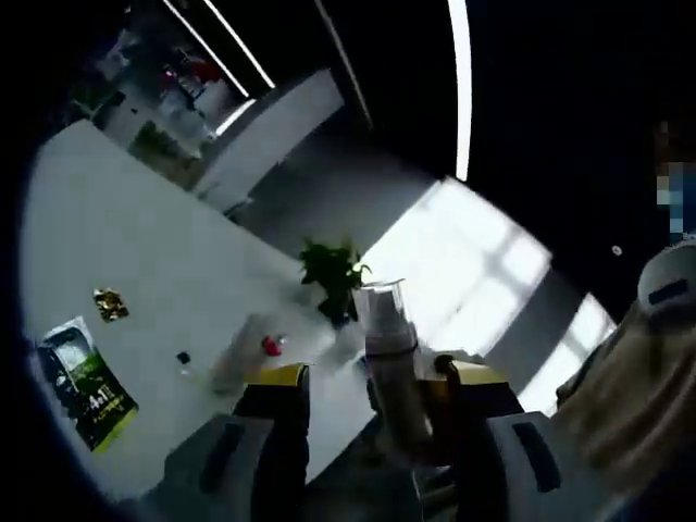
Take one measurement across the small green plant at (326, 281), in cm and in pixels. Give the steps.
Physical size ≈ 29.2 cm
Opposite edges: (301, 282), (361, 280)
Size in the image = √((361 − 301)² + (282 − 280)²) = 60 px
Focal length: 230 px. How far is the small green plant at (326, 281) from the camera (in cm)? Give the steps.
Distance = focal length × physical size / size in the image = 230 × 29.2 / 60 = 111.9 cm
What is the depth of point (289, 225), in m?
2.96
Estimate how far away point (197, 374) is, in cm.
27.7
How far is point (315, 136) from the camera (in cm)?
332.4
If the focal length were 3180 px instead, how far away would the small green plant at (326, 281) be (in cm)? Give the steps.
Distance = focal length × physical size / size in the image = 3180 × 29.2 / 60 = 1547.6 cm
